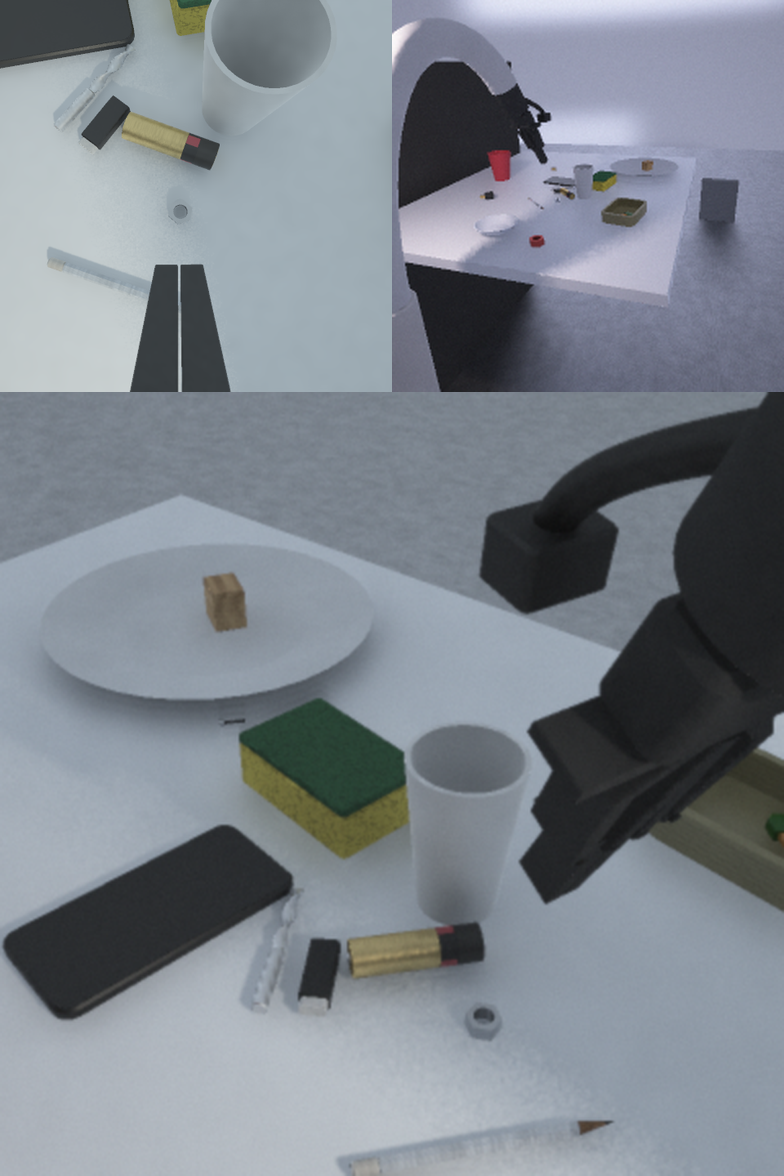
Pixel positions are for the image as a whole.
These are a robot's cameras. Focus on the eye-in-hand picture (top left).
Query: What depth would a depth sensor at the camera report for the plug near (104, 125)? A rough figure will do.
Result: About 24 centimeters.
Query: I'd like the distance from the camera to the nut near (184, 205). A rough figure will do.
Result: About 24 centimeters.
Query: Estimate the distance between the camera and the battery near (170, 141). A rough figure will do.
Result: About 23 centimeters.
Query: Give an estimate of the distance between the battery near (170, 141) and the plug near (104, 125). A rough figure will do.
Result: About 5 centimeters.
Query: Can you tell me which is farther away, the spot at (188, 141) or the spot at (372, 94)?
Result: The spot at (372, 94).
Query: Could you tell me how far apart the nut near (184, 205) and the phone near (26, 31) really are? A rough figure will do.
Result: About 18 centimeters.
